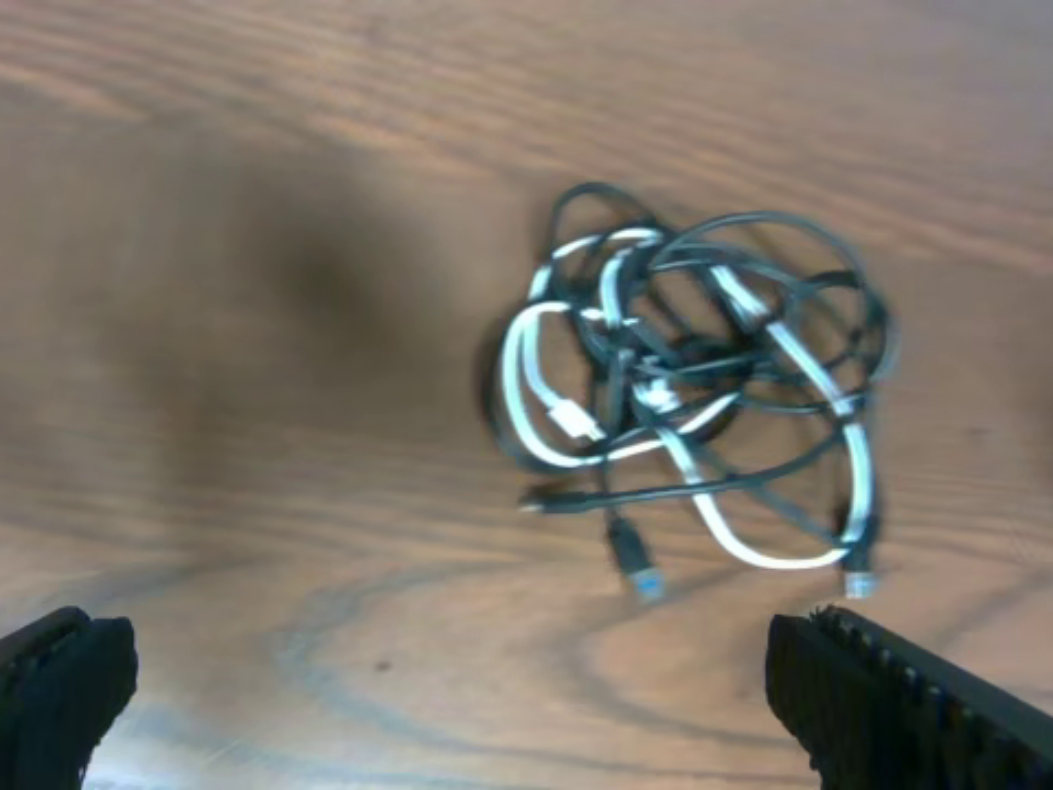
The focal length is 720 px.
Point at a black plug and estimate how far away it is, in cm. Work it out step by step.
Position in the image: (632, 560)
Opposite edges: (612, 519), (653, 599)
Size in pixels = sqrt((653 - 612)^2 + (599 - 519)^2) = 90 px
True size ≈ 3.8 cm
Depth = focal length * true size / size in pixels = 720 * 3.8 / 90 = 30.4 cm
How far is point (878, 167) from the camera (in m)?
0.419
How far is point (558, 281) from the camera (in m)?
0.333
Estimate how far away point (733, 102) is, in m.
0.401
